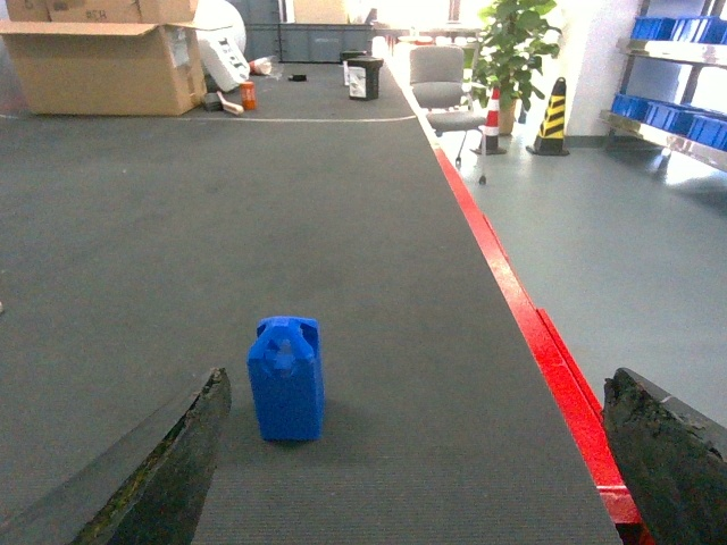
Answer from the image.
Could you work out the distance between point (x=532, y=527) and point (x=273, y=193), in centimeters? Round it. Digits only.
70

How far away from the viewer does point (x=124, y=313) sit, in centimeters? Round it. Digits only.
50

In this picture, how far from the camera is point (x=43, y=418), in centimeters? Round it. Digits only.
37

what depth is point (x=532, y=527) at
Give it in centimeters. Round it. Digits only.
29

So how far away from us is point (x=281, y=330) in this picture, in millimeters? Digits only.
310

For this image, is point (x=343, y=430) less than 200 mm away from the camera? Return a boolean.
false

